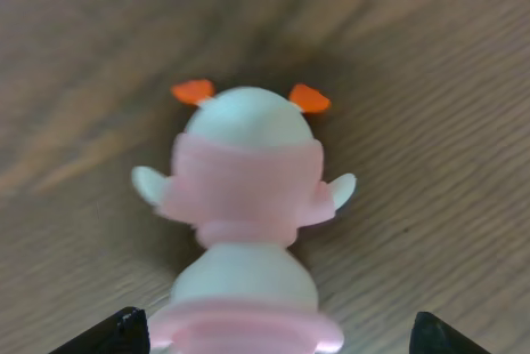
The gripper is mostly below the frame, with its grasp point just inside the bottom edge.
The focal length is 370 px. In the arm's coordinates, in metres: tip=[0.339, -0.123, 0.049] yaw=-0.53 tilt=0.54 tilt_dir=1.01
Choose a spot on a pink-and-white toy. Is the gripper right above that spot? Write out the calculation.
Pink-and-white toy: pixel (244, 329)
Where the gripper would land: (273, 330)
Error right in the image: about -0.009 m
Error up in the image: about 0.001 m
Image right, in the arm's axes = (cos(yaw), sin(yaw)) = (cos(-0.53), sin(-0.53)) = (0.863, -0.506)
Image up, in the arm's axes = (-sin(yaw), cos(yaw)) = (0.506, 0.863)
Move = error right * image right + error up * image up = -0.009 * (0.863, -0.506) + 0.001 * (0.506, 0.863) = (-0.007, 0.005) m
New position = tip + move = (0.339, -0.123) + (-0.007, 0.005) = (0.332, -0.118) m
Distance to move = sqrt((-0.007)^2 + 0.005^2) = 0.009 m
Lined up (within 0.02 m)? 0.009 < 0.02, so yes
